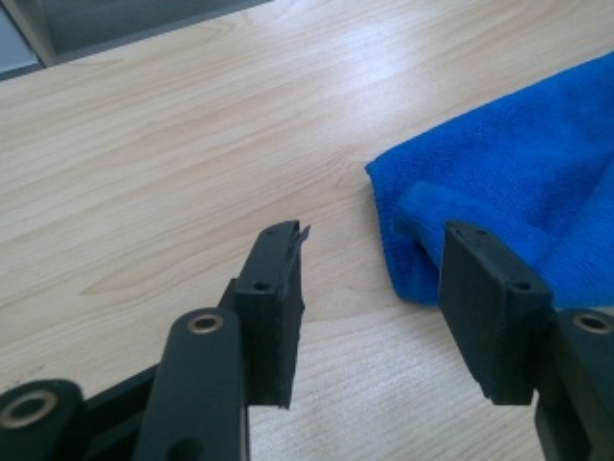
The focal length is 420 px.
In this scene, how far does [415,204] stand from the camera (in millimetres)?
174

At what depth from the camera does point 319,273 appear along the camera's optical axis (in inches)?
7.28

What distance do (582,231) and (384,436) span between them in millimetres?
120

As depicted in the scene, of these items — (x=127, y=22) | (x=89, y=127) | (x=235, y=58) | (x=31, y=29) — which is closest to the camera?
(x=89, y=127)

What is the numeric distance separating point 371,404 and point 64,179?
7.55 inches

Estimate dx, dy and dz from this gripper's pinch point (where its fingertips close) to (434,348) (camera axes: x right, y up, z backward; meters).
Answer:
(0.035, -0.039, -0.050)

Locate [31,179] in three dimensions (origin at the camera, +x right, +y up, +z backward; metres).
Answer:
(-0.146, 0.027, -0.227)

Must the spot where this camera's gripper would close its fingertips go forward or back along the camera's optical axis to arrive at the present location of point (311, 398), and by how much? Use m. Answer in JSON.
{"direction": "forward", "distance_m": 0.043}

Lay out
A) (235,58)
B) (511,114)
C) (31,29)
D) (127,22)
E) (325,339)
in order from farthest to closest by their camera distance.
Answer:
(127,22)
(31,29)
(235,58)
(511,114)
(325,339)

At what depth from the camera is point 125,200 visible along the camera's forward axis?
8.48 inches

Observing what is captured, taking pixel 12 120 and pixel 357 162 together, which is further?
pixel 12 120

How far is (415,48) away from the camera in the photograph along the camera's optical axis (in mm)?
276

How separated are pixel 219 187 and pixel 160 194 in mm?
30

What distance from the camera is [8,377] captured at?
0.168 metres

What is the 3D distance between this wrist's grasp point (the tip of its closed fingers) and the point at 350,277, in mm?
71

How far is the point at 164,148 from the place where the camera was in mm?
235

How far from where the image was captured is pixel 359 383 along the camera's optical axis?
157 millimetres

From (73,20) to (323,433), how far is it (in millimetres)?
1717

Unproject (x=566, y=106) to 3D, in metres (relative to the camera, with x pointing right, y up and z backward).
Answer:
(0.144, 0.069, -0.222)

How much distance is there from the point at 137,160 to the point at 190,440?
20.8 centimetres

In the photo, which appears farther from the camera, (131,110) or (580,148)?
(131,110)

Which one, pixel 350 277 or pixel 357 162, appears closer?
pixel 350 277

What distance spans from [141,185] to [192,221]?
3.9 cm

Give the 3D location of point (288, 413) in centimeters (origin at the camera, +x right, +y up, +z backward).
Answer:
(-0.6, -6.7, -15.3)

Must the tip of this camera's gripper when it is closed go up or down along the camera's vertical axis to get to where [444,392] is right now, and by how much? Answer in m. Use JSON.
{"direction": "down", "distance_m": 0.053}

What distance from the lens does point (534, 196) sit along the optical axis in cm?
19.5

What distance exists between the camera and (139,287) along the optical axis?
0.614 feet
